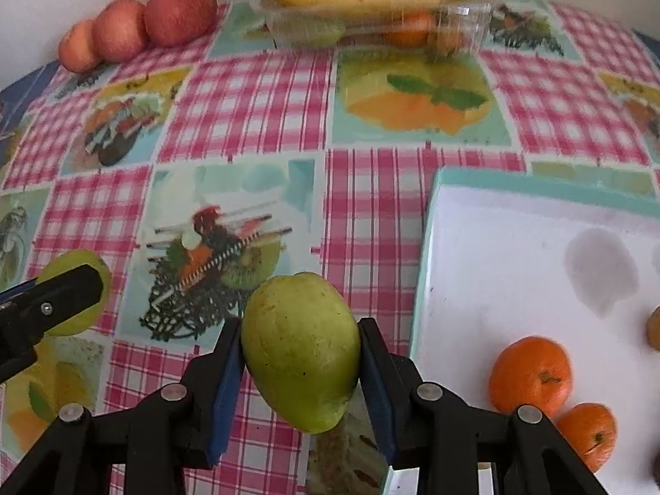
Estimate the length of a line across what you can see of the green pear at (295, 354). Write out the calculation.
Physical span ≈ 3.5 cm
Edges: (246, 363), (360, 344)
Span in pixels = √((360 − 246)² + (363 − 344)²) = 116 px
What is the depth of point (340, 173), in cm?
19.7
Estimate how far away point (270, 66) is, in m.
0.257
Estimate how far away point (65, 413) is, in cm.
6.2
